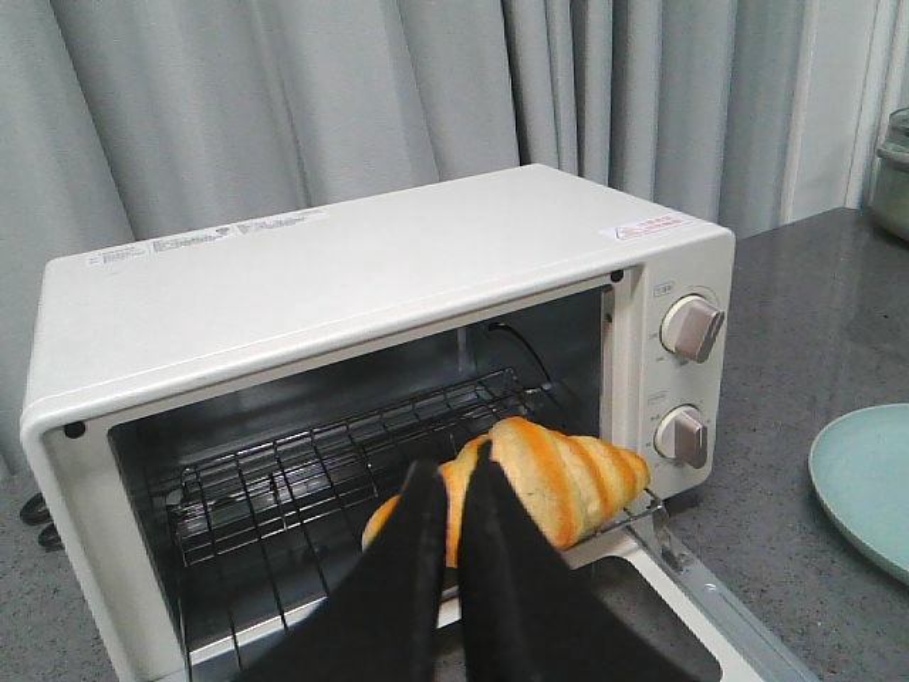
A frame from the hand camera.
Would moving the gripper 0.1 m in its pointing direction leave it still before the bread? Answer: Yes
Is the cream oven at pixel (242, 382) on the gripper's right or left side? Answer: Left
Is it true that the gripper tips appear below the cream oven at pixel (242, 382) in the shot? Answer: Yes
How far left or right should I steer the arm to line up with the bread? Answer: Right 0.060 m
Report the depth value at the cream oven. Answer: 0.296 m
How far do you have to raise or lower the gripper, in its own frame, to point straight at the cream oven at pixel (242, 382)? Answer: Down 0.060 m
